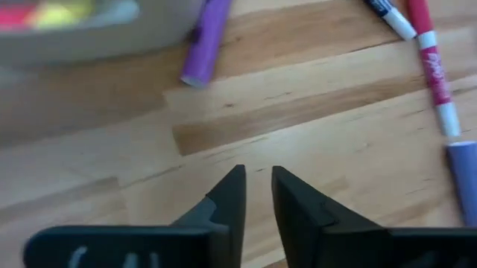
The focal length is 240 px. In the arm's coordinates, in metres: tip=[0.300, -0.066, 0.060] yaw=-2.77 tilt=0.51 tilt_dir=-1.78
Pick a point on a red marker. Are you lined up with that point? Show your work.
Red marker: at (422, 24)
Going straight down, the gripper lands at: (229, 170)
Gap right in the image ≈ 0.160 m
Gap up in the image ≈ 0.118 m
Image right, in the arm's axes = (cos(yaw), sin(yaw)) = (cos(-2.77), sin(-2.77)) = (-0.932, -0.363)
Image up, in the arm's axes = (-sin(yaw), cos(yaw)) = (0.363, -0.932)
Move = gap right × image right + gap up × image up = 0.160 × (-0.932, -0.363) + 0.118 × (0.363, -0.932) = (-0.106, -0.168) m
New position = tip + move = (0.300, -0.066) + (-0.106, -0.168) = (0.194, -0.234) m
Length of the move = √((-0.106)² + (-0.168)²) = 0.199 m
Lined up (within 0.02 m)? 0.199 ≥ 0.02, so no
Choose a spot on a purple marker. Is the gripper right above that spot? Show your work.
Purple marker: at (197, 71)
Going straight down, the gripper lands at: (229, 170)
Gap right in the image ≈ -0.024 m
Gap up in the image ≈ 0.064 m
Image right, in the arm's axes = (cos(yaw), sin(yaw)) = (cos(-2.77), sin(-2.77)) = (-0.932, -0.363)
Image up, in the arm's axes = (-sin(yaw), cos(yaw)) = (0.363, -0.932)
Move = gap right × image right + gap up × image up = -0.024 × (-0.932, -0.363) + 0.064 × (0.363, -0.932) = (0.046, -0.051) m
New position = tip + move = (0.300, -0.066) + (0.046, -0.051) = (0.346, -0.117) m
Length of the move = √(0.046² + (-0.051)²) = 0.069 m
Lined up (within 0.02 m)? 0.069 ≥ 0.02, so no
